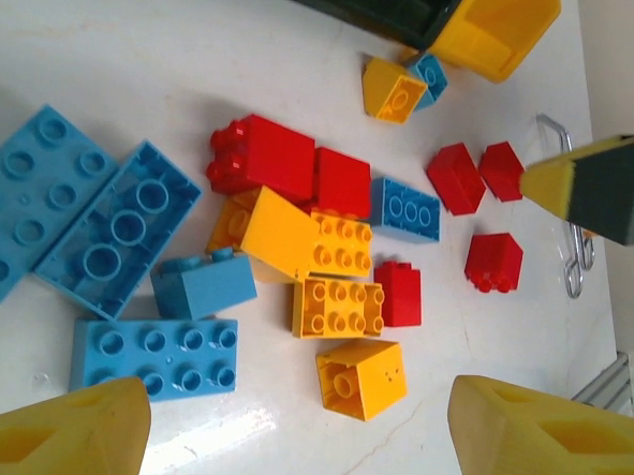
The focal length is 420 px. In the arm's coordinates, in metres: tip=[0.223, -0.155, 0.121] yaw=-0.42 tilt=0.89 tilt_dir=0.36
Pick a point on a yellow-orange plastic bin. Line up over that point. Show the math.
Yellow-orange plastic bin: pixel (505, 21)
Going straight down, the gripper lands at: (145, 359)
Error right in the picture ~ 0.290 m
Error up in the picture ~ 0.253 m
Picture right, in the arm's axes = (cos(yaw), sin(yaw)) = (cos(-0.42), sin(-0.42)) = (0.913, -0.408)
Picture up, in the arm's axes = (-sin(yaw), cos(yaw)) = (0.408, 0.913)
Move = error right * picture right + error up * picture up = 0.290 * (0.913, -0.408) + 0.253 * (0.408, 0.913) = (0.368, 0.113) m
Target = tip + move = (0.223, -0.155) + (0.368, 0.113) = (0.591, -0.042) m
Length of the move = sqrt(0.368**2 + 0.113**2) = 0.385 m
Lined up before moving (within 0.02 m)? 0.385 >= 0.02, so no
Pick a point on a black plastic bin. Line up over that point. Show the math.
Black plastic bin: pixel (377, 4)
Going straight down, the gripper lands at: (145, 359)
Error right in the picture ~ 0.127 m
Error up in the picture ~ 0.197 m
Picture right, in the arm's axes = (cos(yaw), sin(yaw)) = (cos(-0.42), sin(-0.42)) = (0.913, -0.408)
Picture up, in the arm's axes = (-sin(yaw), cos(yaw)) = (0.408, 0.913)
Move = error right * picture right + error up * picture up = 0.127 * (0.913, -0.408) + 0.197 * (0.408, 0.913) = (0.196, 0.128) m
Target = tip + move = (0.223, -0.155) + (0.196, 0.128) = (0.419, -0.027) m
Length of the move = sqrt(0.196**2 + 0.128**2) = 0.234 m
Lined up before moving (within 0.02 m)? 0.234 >= 0.02, so no
